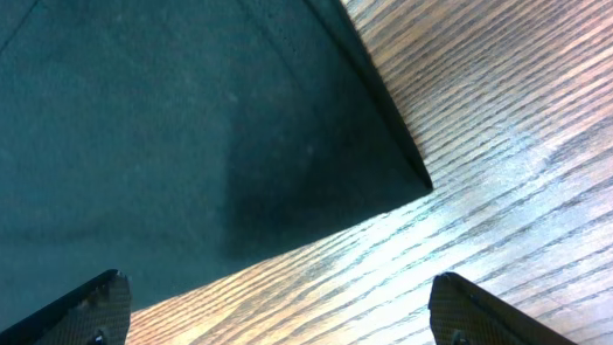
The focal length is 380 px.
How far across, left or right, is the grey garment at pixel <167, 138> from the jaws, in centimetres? left: 4.7cm
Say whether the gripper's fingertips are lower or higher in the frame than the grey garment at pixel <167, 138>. lower
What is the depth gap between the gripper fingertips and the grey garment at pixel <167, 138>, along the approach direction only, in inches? 2.9in
